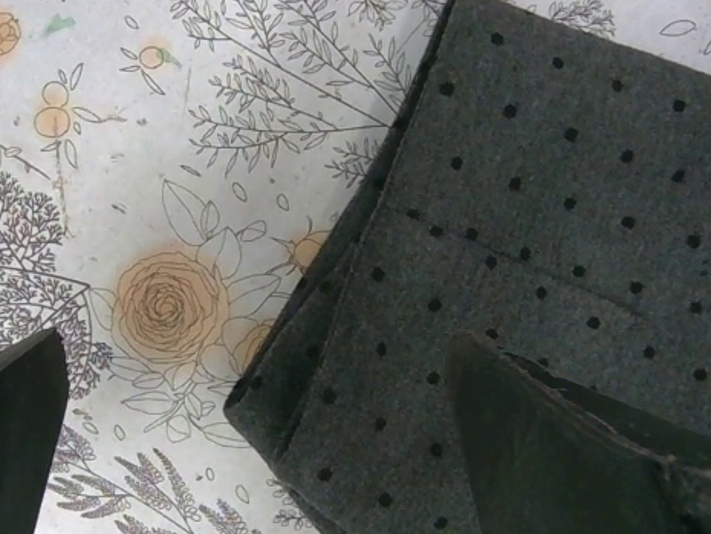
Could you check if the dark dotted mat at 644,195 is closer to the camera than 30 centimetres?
Yes
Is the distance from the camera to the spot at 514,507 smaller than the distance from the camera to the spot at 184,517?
Yes
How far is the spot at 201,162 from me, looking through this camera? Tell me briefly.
Depth: 22.6 centimetres.
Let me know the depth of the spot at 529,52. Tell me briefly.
I'd estimate 21.3 centimetres.
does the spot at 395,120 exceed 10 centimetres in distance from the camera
Yes
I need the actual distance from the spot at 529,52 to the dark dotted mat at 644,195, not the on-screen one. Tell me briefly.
Looks like 6.1 centimetres.
